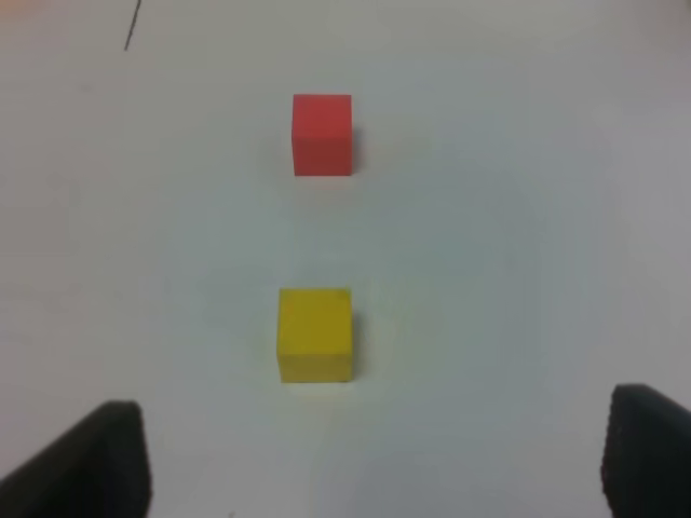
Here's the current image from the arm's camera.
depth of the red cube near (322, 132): 43.2 cm
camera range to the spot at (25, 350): 38.2 cm
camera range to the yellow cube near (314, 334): 35.0 cm
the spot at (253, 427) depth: 35.8 cm
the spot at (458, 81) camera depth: 52.7 cm
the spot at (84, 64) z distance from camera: 52.8 cm
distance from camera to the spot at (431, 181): 46.5 cm
